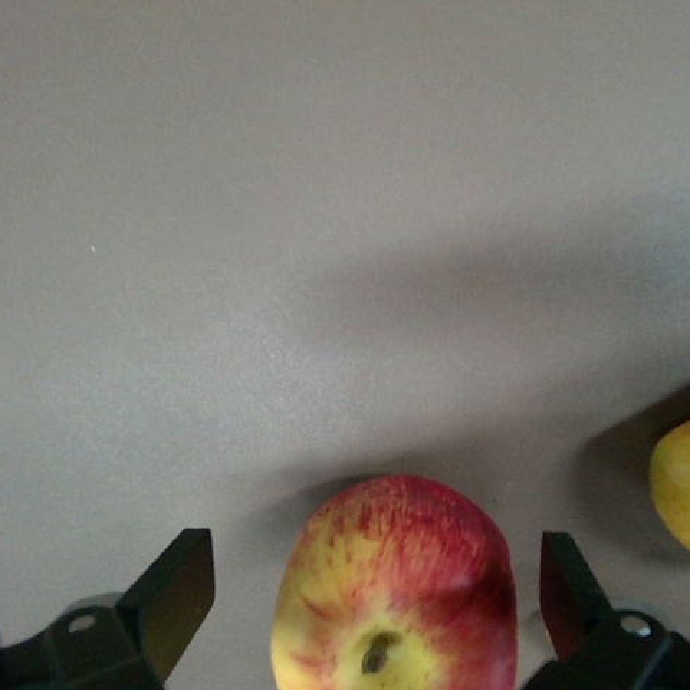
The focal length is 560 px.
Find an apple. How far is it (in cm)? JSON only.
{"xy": [398, 588], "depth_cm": 13.8}
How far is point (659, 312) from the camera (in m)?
0.195
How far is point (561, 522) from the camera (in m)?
0.200
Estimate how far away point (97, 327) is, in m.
0.203
